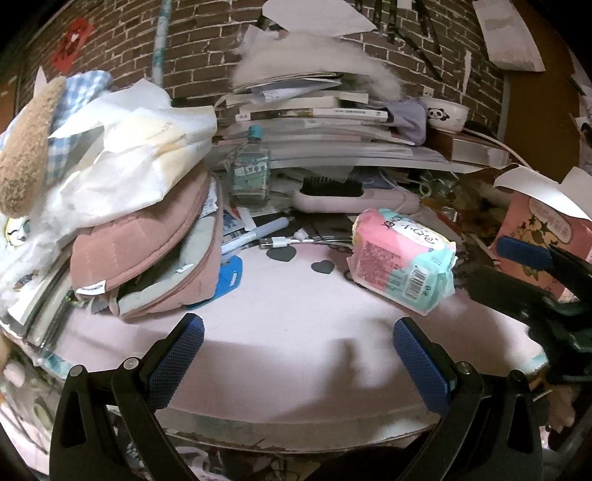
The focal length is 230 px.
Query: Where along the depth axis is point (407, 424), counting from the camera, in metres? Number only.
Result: 0.096
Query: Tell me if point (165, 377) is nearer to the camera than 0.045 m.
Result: No
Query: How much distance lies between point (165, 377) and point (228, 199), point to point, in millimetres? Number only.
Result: 260
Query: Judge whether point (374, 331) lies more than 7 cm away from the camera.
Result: Yes
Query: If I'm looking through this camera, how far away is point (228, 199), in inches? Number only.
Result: 11.6
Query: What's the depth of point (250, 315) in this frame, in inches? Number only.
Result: 6.4
